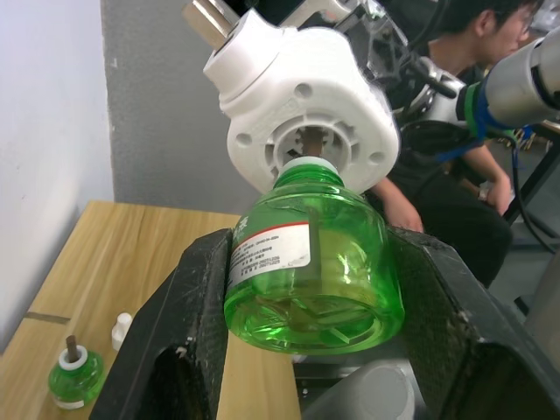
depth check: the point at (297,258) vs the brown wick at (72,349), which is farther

the brown wick at (72,349)

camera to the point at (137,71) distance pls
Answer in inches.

24.8 inches

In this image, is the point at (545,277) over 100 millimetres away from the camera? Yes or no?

yes

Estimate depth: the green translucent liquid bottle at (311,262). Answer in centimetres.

7.4 centimetres

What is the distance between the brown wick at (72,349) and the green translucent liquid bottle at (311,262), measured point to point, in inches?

11.7 inches

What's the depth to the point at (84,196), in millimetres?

544 millimetres

